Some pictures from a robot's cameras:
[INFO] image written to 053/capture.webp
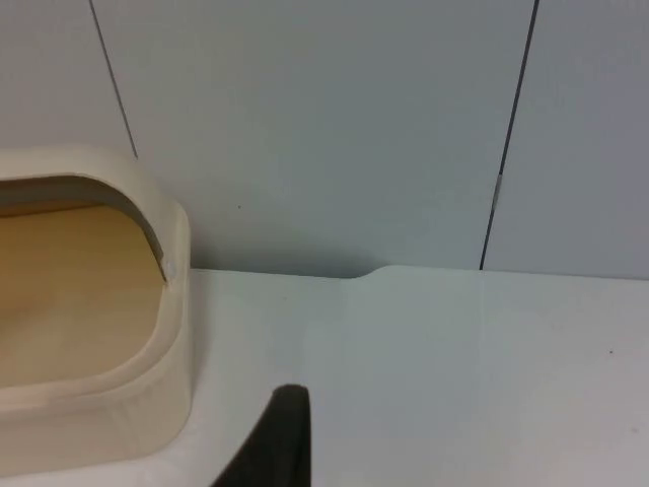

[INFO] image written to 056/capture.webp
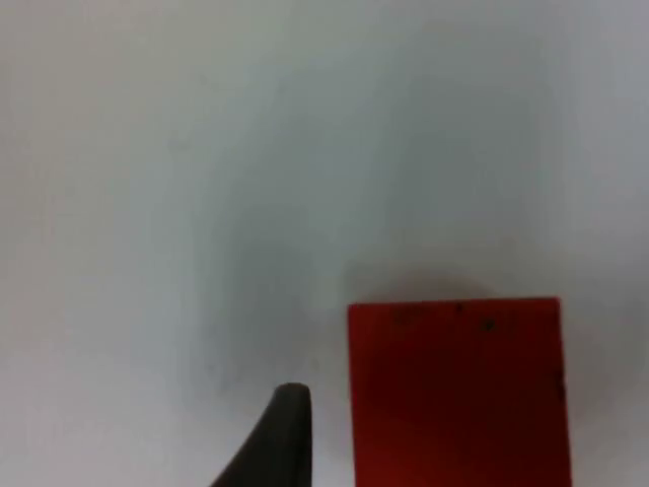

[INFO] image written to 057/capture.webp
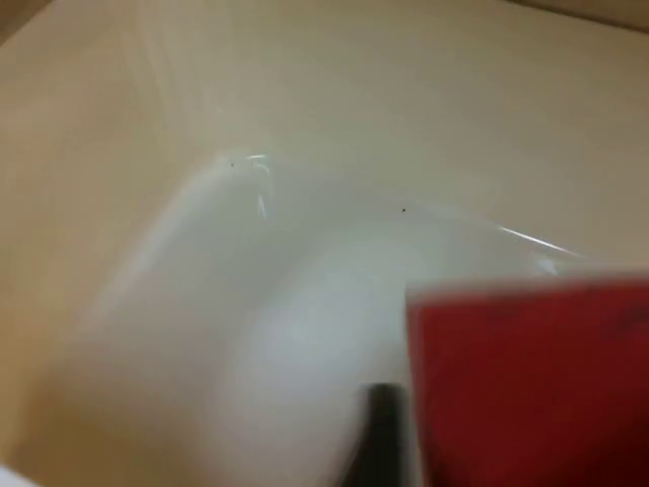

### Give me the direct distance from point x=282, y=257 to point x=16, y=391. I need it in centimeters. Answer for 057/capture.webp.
Just about 14.1 cm.

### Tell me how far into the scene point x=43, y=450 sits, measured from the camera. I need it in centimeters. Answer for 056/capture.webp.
It's about 19.0 cm away.

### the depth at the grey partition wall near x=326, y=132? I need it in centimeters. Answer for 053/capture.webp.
Around 64.6 cm.

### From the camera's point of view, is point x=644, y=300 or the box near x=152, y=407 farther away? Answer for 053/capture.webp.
That would be point x=644, y=300.

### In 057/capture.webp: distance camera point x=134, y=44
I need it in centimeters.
Estimated at 28.1 cm.

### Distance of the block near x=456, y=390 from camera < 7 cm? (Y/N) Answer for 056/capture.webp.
N

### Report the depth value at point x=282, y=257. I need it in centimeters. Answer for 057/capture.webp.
Roughly 32.8 cm.

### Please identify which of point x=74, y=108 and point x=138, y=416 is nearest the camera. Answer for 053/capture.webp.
Point x=138, y=416 is closer.

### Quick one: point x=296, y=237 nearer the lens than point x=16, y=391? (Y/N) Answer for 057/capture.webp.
N

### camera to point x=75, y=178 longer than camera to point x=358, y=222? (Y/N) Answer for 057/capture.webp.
N

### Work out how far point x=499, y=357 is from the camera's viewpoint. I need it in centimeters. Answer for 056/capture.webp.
Looks like 14.6 cm.

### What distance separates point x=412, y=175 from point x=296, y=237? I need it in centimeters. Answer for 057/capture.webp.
7.1 cm or so.

